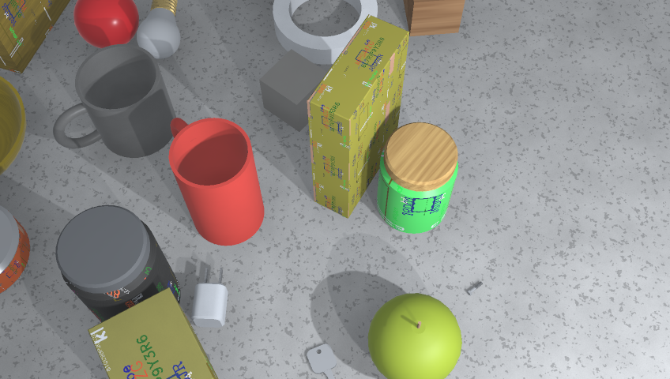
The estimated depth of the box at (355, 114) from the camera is 54.6 cm.
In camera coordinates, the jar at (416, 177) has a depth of 59.6 cm.
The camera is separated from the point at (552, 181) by 70.1 cm.
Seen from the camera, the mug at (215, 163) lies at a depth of 66.5 cm.
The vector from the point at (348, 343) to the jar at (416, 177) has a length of 15.5 cm.
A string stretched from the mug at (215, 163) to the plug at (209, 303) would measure 12.7 cm.
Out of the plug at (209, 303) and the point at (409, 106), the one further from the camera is the point at (409, 106).
